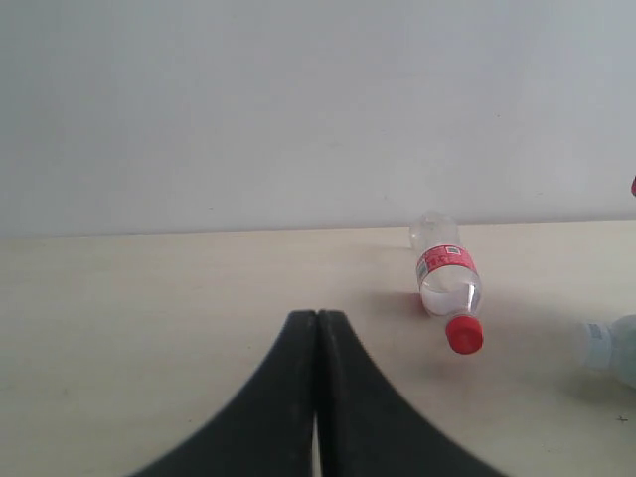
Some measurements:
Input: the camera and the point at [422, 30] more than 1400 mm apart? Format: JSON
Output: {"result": false}
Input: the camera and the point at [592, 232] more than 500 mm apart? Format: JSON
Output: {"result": true}
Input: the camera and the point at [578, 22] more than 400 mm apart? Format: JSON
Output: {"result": true}
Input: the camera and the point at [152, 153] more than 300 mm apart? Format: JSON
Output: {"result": true}
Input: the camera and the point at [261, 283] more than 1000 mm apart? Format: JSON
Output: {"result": false}
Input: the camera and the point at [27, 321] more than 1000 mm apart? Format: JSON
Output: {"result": false}
